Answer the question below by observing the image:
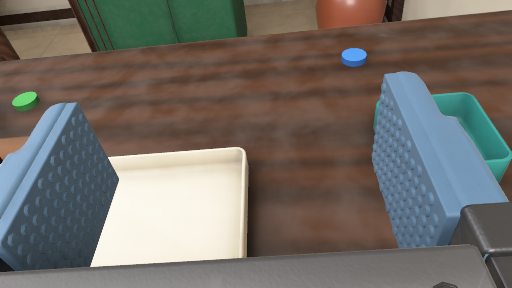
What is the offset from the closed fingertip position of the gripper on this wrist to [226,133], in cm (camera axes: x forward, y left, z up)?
(27.8, 2.5, 0.7)

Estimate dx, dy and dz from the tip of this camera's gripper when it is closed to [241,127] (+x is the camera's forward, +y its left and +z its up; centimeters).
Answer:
(28.2, 0.9, 1.4)

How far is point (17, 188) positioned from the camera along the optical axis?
9.6 cm

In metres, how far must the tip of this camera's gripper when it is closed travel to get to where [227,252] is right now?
0.195

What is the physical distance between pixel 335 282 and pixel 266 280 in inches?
0.44

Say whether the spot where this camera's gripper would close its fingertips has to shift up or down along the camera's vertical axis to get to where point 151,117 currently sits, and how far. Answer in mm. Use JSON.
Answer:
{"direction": "up", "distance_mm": 27}

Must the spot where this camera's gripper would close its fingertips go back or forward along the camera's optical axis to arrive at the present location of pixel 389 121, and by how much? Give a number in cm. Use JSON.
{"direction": "back", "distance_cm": 1.9}

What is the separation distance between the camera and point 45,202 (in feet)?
0.332

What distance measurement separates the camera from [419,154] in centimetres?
9.0

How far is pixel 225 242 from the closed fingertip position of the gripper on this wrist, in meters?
0.198

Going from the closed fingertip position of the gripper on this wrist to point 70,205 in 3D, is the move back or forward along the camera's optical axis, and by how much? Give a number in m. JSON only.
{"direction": "back", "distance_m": 0.019}

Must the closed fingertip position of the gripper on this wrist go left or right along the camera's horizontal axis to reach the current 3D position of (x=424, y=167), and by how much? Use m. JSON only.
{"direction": "right", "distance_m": 0.046}

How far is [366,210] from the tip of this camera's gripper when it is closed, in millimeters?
222

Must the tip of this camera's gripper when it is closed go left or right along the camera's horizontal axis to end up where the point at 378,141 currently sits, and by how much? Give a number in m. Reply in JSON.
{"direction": "right", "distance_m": 0.047}

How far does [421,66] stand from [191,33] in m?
1.492

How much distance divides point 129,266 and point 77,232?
55mm

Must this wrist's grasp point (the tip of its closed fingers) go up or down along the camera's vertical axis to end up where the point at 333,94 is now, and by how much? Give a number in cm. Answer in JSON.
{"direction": "up", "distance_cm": 5.3}

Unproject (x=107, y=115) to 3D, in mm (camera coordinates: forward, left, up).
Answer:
(456, 177, 34)

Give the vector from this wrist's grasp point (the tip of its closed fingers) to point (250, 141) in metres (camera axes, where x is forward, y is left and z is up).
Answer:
(0.265, -0.001, -0.001)

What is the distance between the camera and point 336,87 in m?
0.445
